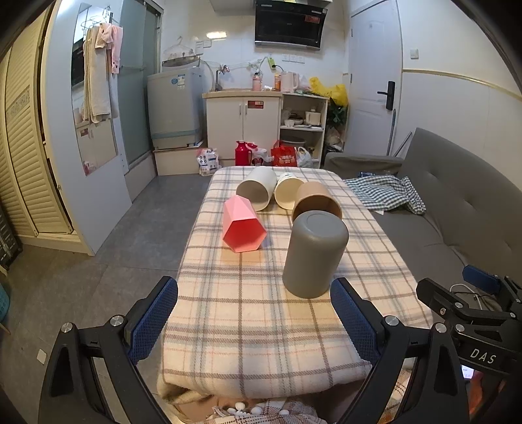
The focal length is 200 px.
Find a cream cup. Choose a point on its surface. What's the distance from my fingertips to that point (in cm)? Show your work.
Where the fingertips would meet: at (253, 275), depth: about 13.1 cm
Cream cup: at (289, 194), depth: about 41.9 cm
Ahead = object depth - fingertip depth = 41.9 - 13.1 = 28.8 cm
Right of the fingertips: about 7.6 cm
Down from the fingertips: about -9.5 cm
Total distance = sqrt(ahead^2 + right^2 + down^2) = sqrt(28.8^2 + 7.6^2 + (-9.5)^2) = 31.3 cm
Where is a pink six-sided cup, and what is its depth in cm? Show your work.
Location: (243, 224)
Edge pixels: (221, 235), (256, 215)
Size in pixels = sqrt((256 - 221)^2 + (235 - 215)^2) = 40 px
Physical size: about 6.1 cm
Depth = focal length * physical size / size in pixels = 200 * 6.1 / 40 = 30.5 cm
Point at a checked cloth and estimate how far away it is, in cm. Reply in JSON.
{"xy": [247, 342], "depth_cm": 20.1}
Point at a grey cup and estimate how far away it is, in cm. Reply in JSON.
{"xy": [314, 254], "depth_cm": 20.8}
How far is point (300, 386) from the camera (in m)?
0.153
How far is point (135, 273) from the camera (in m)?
0.884
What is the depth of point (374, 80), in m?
1.205
